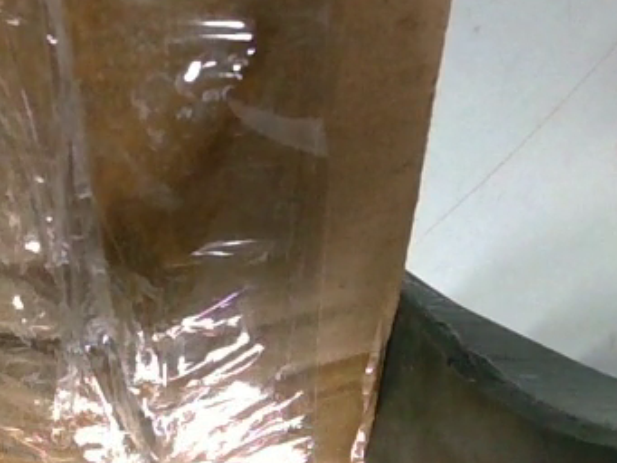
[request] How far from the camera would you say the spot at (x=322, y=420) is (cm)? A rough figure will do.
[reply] 12 cm
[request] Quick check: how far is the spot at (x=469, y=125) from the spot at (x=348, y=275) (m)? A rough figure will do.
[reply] 0.24 m
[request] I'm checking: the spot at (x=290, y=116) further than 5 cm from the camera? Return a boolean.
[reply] true
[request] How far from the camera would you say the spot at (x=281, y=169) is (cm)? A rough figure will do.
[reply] 9 cm
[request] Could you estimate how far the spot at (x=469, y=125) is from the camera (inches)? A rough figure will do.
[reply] 13 in
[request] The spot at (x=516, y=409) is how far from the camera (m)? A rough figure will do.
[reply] 0.08 m
